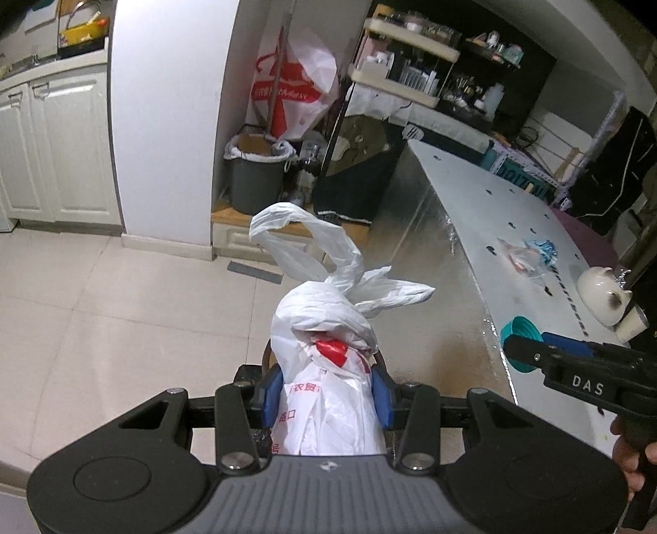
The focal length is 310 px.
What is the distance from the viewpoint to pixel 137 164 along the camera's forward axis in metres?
0.905

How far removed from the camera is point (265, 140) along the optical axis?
1.089 meters

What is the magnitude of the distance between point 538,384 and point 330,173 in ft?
3.317

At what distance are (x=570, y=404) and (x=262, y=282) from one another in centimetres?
117.8

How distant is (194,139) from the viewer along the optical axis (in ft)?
2.817

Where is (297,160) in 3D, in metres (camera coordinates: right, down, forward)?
(-0.126, -0.587, 1.186)

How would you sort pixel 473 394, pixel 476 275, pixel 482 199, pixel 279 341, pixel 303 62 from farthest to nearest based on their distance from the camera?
pixel 303 62 → pixel 482 199 → pixel 476 275 → pixel 279 341 → pixel 473 394

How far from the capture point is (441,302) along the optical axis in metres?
0.570

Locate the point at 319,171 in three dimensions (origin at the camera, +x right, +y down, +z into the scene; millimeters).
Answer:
(-31, -521, 1162)

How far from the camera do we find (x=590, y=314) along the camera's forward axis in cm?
56.6

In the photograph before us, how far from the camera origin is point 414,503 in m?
0.046

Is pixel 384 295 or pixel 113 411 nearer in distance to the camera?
pixel 384 295

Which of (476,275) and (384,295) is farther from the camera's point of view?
(476,275)

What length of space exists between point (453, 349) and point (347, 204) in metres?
0.878

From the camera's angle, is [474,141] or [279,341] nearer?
[279,341]

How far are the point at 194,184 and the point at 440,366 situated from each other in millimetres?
1011

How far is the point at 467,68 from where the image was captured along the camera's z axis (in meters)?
0.802

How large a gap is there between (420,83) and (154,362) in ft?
4.442

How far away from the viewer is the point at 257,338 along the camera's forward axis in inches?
44.42

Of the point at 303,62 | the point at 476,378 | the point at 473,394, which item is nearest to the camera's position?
the point at 473,394

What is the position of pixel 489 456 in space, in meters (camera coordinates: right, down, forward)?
(0.037, 0.036, 0.056)

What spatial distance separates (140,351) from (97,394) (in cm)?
23.5

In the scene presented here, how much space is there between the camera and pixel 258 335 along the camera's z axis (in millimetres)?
1136
